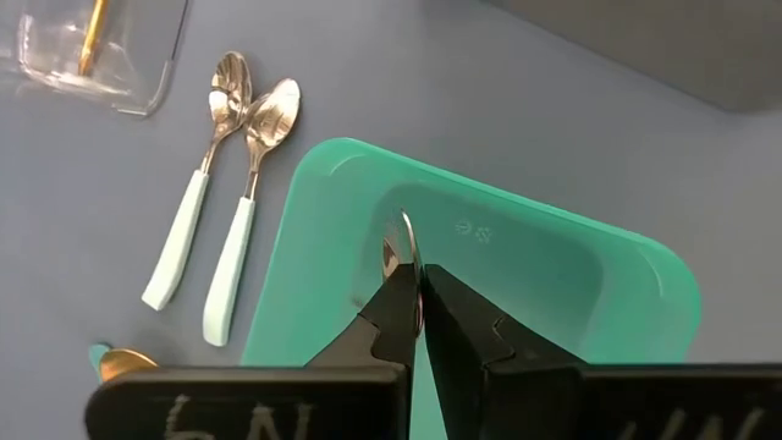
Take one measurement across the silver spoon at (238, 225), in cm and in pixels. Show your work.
Real span ≈ 15.3 cm
Opposite edges: (204, 338), (284, 80)
Span in pixels = √((284 - 204)² + (338 - 80)²) = 270 px
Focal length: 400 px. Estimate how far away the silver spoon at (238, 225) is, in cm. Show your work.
Distance = focal length × real span / span in pixels = 400 × 15.3 / 270 = 22.7 cm
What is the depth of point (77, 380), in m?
0.28
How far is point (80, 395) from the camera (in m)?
0.28
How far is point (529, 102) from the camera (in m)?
0.18
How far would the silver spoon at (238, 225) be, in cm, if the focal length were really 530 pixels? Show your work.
Distance = focal length × real span / span in pixels = 530 × 15.3 / 270 = 30.0 cm
